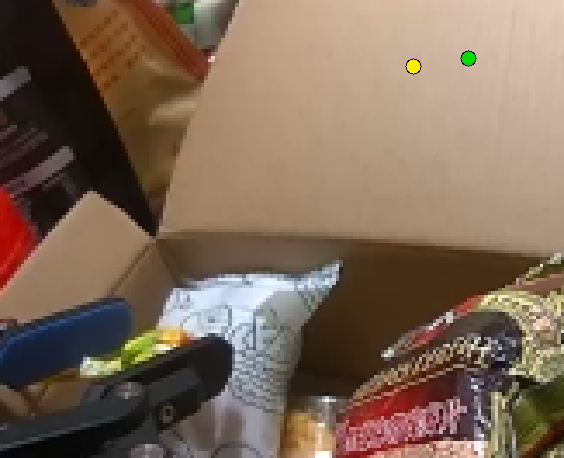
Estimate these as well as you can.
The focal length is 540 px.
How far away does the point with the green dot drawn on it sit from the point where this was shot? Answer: 19.0 centimeters.
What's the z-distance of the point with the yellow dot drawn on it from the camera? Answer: 20.0 centimeters.
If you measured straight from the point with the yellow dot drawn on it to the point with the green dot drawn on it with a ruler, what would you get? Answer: 2.2 centimeters.
